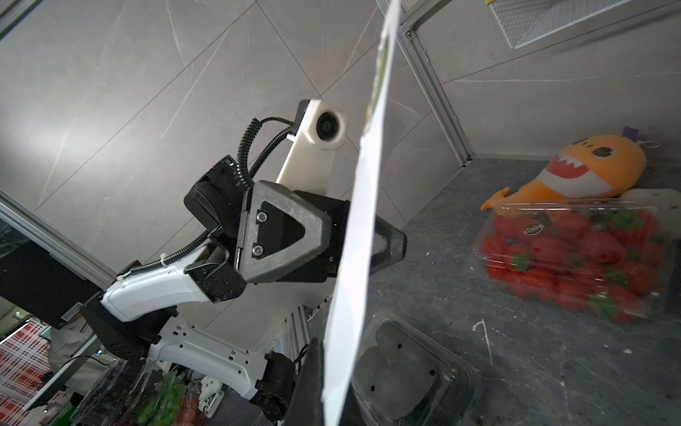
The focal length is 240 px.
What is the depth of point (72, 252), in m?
0.583
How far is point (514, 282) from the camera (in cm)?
36.3
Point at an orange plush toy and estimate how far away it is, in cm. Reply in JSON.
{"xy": [597, 167], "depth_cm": 37.1}
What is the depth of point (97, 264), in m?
0.612
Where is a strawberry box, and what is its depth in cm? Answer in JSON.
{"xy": [585, 255], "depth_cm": 32.4}
